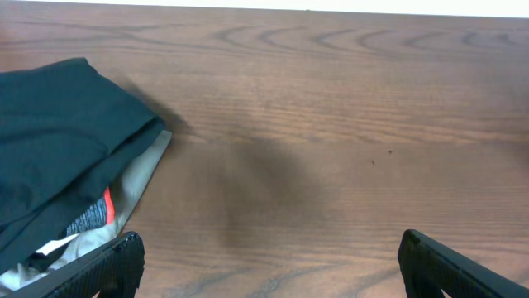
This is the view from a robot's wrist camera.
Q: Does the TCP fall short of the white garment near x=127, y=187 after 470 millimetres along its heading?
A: Nope.
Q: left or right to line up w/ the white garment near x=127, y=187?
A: left
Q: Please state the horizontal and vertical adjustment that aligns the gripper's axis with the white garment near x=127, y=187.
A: Left 178 millimetres, down 122 millimetres.
